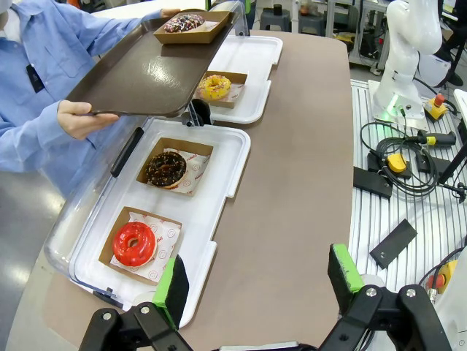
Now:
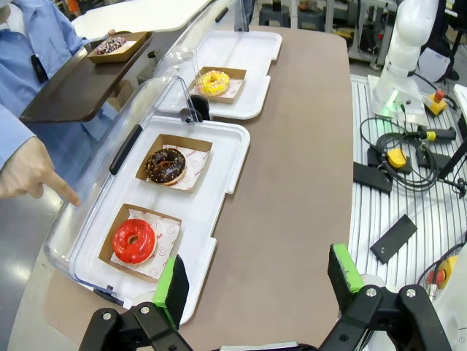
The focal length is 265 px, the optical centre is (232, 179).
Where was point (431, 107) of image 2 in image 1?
[431, 111]
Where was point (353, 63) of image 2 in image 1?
[353, 68]
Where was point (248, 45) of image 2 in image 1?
[249, 50]
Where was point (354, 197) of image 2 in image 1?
[354, 201]
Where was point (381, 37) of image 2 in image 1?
[381, 42]
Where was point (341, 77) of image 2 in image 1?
[342, 81]
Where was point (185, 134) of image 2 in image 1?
[186, 138]
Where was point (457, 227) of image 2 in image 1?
[457, 232]
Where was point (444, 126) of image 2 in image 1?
[444, 130]
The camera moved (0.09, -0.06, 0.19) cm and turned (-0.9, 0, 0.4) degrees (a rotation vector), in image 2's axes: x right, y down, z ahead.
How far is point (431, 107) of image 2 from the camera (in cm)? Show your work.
Match in image 1: (431, 111)
Lens distortion: too large to triangulate
Depth by eye ≈ 78.1 cm
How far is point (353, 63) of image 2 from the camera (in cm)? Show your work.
Match in image 1: (353, 68)
Lens distortion: too large to triangulate
Depth by eye ≈ 219.6 cm
